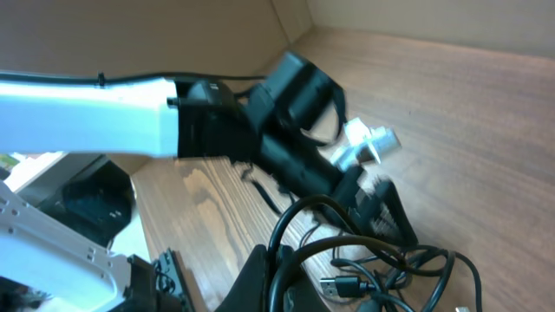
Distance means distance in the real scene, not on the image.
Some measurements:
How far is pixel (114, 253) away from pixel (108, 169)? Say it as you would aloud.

two thousand one hundred twenty-three millimetres

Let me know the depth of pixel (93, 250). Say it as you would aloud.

three hundred thirty-three millimetres

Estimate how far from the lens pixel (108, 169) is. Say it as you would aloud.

two thousand one hundred eighty-nine millimetres

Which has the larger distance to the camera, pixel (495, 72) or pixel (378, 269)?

pixel (495, 72)

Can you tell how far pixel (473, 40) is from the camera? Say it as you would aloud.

five hundred sixty-two millimetres

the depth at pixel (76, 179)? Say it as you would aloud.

one thousand nine hundred sixty-one millimetres

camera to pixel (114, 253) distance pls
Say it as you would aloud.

three hundred sixty-six millimetres

